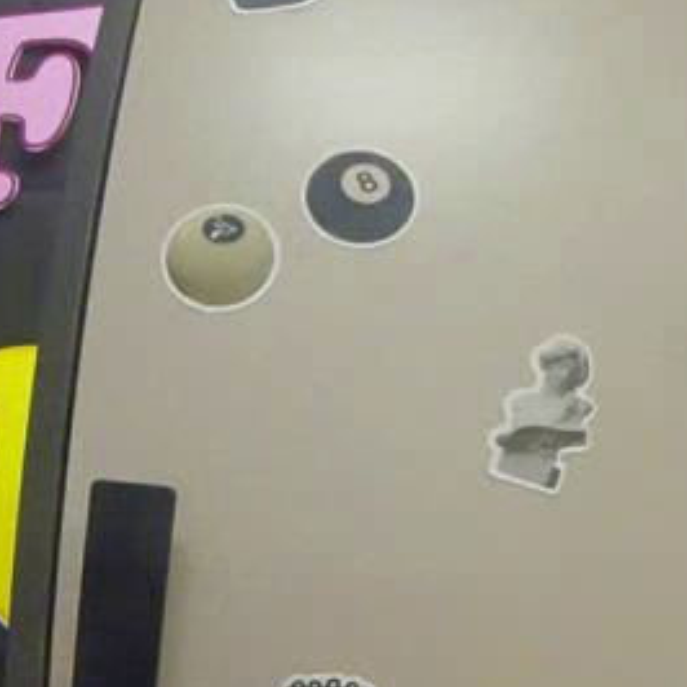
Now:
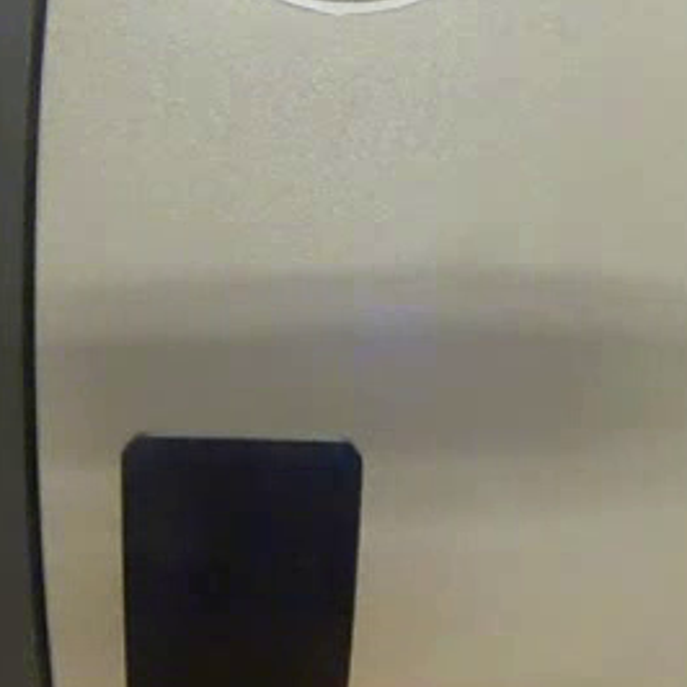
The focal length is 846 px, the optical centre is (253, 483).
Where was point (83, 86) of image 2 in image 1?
[96, 339]
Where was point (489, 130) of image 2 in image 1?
[270, 370]
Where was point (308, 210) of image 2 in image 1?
[185, 405]
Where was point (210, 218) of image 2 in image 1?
[143, 406]
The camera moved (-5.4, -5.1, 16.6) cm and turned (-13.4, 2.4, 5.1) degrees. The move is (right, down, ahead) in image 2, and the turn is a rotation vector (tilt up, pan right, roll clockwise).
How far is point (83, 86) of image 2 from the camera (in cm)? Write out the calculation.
In image 1: (96, 339)
Lens distortion: too large to triangulate
Estimated depth ~ 13.2 cm
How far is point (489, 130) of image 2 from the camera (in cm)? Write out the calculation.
In image 1: (270, 370)
Lens distortion: too large to triangulate
Estimated depth ~ 12.8 cm
